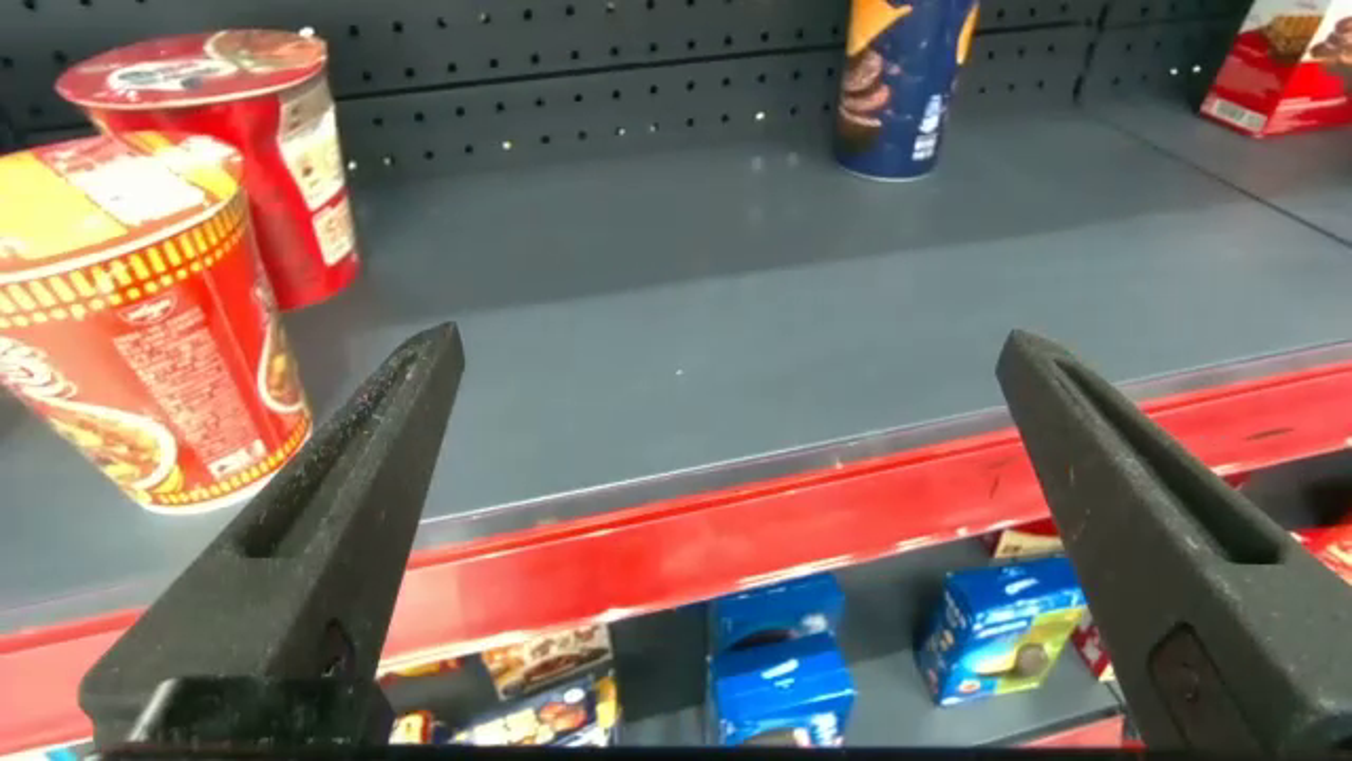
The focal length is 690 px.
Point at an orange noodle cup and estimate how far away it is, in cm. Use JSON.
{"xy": [138, 316], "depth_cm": 18.1}
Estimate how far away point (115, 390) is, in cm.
19.1
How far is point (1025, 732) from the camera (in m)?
0.56
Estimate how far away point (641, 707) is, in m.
0.58
